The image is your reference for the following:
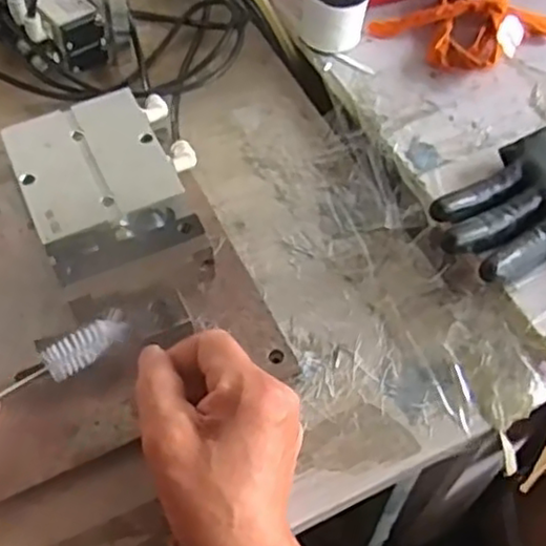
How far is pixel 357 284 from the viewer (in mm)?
485

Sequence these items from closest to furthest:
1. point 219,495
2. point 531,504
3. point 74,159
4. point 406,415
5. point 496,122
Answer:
point 219,495
point 406,415
point 74,159
point 496,122
point 531,504

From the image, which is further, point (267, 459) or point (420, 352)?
point (420, 352)

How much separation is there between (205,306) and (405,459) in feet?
0.515

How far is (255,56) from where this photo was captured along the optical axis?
1.972ft

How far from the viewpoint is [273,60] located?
59.8 centimetres

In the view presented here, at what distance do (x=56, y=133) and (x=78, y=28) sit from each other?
11.1 centimetres

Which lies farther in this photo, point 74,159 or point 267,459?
point 74,159

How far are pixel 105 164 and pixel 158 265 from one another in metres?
0.094

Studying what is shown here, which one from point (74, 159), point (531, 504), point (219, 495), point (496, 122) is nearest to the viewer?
point (219, 495)

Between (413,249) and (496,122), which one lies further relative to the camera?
(496,122)

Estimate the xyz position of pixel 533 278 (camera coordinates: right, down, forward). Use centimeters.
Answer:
(17.0, 0.4, 46.2)

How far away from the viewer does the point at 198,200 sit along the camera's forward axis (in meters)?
0.506

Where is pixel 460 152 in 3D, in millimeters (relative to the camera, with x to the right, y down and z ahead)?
(138, -89, 525)

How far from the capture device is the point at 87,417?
42.3 centimetres

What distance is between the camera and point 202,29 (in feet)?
2.067

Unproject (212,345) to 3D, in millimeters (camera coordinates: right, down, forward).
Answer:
(-31, 38, 372)

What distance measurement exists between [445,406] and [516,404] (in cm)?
4.2

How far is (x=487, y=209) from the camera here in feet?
1.545

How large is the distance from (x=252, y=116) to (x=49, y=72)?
170 mm

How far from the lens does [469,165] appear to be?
0.517 meters

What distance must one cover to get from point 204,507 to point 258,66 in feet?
1.266

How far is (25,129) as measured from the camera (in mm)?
500
